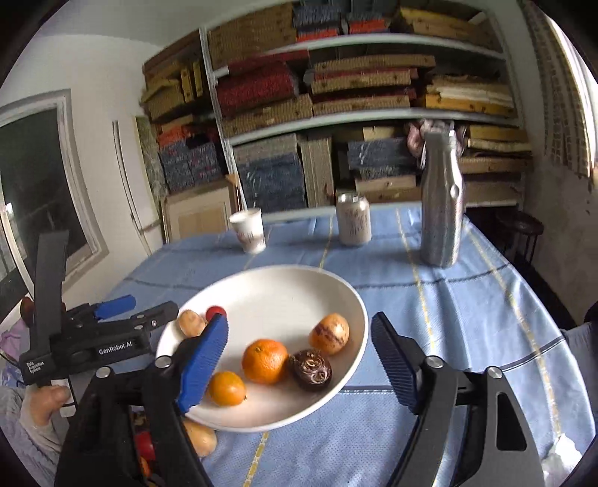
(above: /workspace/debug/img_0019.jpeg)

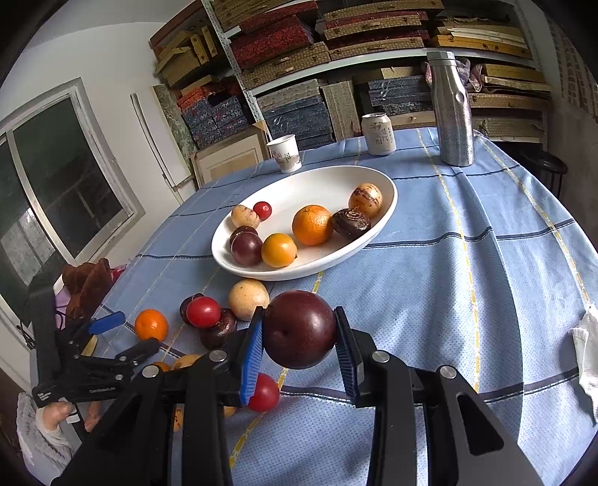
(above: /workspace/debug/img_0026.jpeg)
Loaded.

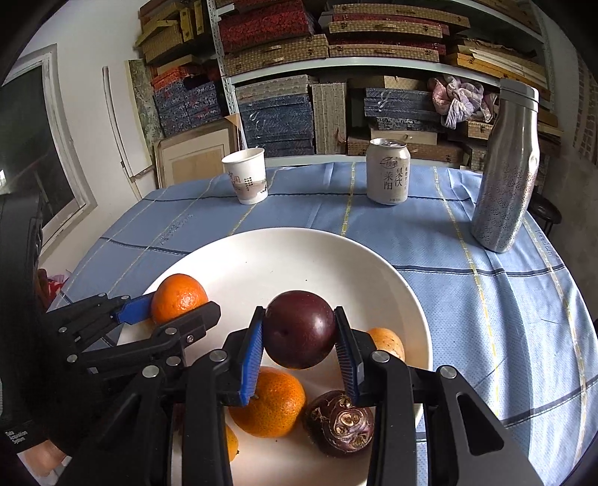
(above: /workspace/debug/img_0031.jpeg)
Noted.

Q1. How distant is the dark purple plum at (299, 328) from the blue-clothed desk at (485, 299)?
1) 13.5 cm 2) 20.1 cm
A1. 2) 20.1 cm

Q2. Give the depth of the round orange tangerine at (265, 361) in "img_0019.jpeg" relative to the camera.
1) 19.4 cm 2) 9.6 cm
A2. 1) 19.4 cm

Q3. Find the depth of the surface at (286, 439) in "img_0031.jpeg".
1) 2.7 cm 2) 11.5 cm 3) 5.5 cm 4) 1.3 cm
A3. 2) 11.5 cm

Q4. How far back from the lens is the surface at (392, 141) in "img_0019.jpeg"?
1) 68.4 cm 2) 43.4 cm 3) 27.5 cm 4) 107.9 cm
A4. 4) 107.9 cm

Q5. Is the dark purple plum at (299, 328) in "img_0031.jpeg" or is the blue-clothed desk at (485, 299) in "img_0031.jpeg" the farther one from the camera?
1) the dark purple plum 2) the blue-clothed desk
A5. 2) the blue-clothed desk

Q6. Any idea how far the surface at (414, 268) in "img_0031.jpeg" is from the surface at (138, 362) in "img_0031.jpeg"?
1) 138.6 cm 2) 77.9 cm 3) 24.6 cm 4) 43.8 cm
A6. 3) 24.6 cm

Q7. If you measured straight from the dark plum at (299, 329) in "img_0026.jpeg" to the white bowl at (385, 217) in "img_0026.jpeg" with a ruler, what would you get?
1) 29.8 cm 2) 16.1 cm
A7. 2) 16.1 cm

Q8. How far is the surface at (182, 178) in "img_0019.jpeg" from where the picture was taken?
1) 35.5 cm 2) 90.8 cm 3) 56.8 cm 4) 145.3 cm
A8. 4) 145.3 cm

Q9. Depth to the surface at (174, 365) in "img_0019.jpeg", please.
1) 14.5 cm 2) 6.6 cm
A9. 2) 6.6 cm

